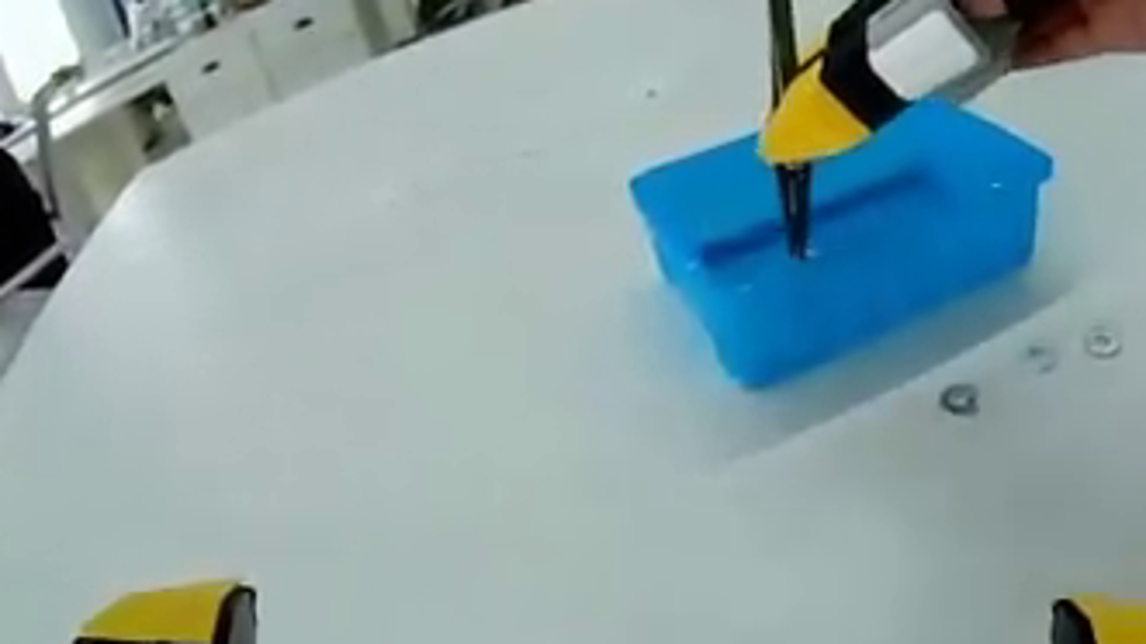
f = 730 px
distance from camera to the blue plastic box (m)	0.365
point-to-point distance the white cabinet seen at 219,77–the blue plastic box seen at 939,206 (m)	2.609
